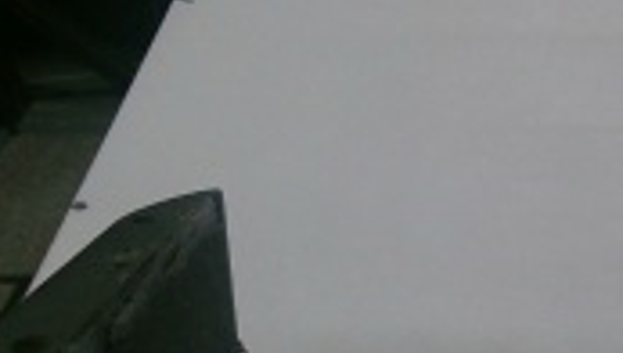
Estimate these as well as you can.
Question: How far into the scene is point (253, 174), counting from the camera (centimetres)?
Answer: 23.5 cm

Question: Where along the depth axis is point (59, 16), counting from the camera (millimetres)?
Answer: 1433 mm

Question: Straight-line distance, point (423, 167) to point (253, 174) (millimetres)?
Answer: 49 mm

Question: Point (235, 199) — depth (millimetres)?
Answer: 228 mm

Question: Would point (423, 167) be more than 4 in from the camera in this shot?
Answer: yes

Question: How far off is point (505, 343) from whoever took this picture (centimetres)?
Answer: 17.6 cm

